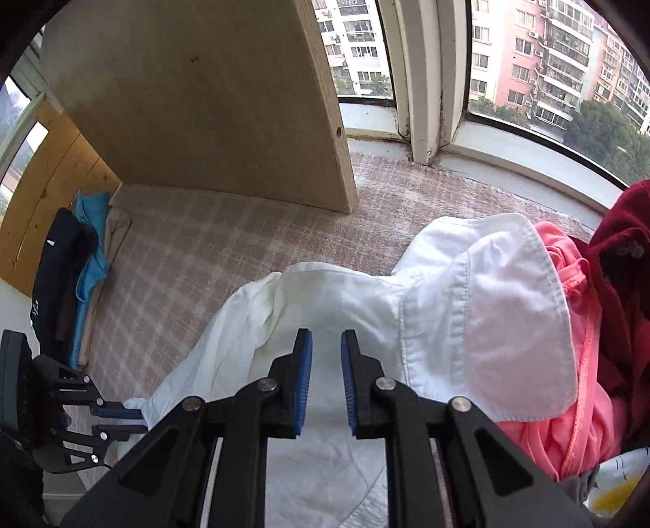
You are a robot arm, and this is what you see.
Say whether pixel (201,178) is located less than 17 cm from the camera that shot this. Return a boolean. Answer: False
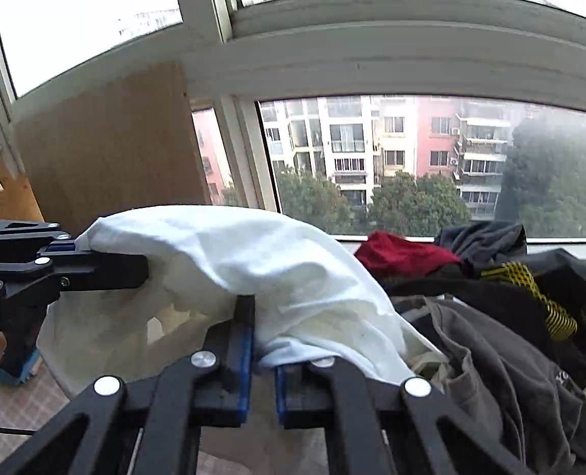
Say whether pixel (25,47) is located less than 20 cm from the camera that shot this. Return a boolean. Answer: False
